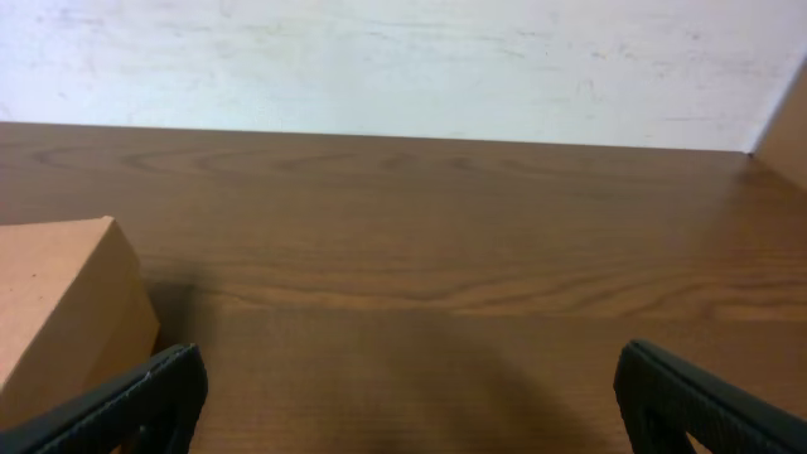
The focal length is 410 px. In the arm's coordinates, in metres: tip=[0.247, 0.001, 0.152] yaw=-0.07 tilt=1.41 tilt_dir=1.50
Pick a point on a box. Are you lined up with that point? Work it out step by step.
Box: at (80, 325)
Going straight down, the gripper lands: below the image
Error right in the image ≈ -0.161 m
Error up in the image ≈ 0.081 m
Image right, in the arm's axes = (cos(yaw), sin(yaw)) = (cos(-0.07), sin(-0.07)) = (0.998, -0.070)
Image up, in the arm's axes = (-sin(yaw), cos(yaw)) = (0.070, 0.998)
Move = error right * image right + error up * image up = -0.161 * (0.998, -0.070) + 0.081 * (0.070, 0.998) = (-0.155, 0.092) m
New position = tip + move = (0.247, 0.001) + (-0.155, 0.092) = (0.092, 0.093) m
Distance to move = sqrt((-0.155)^2 + 0.092^2) = 0.180 m
Lined up (within 0.02 m)? 0.180 >= 0.02, so no
